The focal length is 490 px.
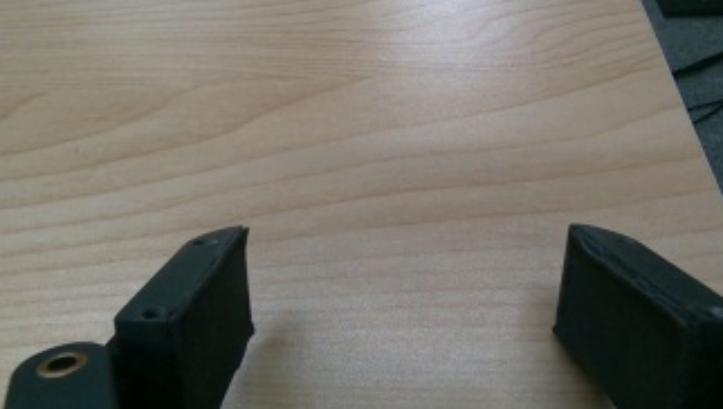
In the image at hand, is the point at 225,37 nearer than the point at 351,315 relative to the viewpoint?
No

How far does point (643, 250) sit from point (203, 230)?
10.2 centimetres

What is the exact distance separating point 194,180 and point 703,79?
142.4cm

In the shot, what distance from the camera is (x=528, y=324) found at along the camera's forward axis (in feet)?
0.353

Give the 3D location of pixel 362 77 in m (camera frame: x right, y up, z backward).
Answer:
(0.000, 0.040, -0.156)

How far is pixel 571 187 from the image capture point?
4.97 inches

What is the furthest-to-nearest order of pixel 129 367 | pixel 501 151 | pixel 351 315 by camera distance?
pixel 501 151 → pixel 351 315 → pixel 129 367

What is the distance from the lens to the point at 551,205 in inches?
4.88

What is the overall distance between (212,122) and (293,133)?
0.087 feet

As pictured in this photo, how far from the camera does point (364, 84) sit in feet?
0.507

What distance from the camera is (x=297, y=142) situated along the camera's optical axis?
0.144m

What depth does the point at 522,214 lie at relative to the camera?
0.405 ft

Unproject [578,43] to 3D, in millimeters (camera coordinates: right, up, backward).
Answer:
(68, 50, -155)

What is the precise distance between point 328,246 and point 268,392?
0.038m

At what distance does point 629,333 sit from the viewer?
70mm

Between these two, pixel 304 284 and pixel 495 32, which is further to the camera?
pixel 495 32

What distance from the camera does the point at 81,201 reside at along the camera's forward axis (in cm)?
13.9

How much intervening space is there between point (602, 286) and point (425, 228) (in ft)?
0.176

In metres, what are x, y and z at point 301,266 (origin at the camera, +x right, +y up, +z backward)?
(-0.015, -0.015, -0.121)

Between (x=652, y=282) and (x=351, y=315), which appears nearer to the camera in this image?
(x=652, y=282)

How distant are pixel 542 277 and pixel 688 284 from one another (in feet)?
0.153

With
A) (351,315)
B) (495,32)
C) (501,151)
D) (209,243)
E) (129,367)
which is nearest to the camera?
(129,367)

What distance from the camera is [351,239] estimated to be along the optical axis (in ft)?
0.407
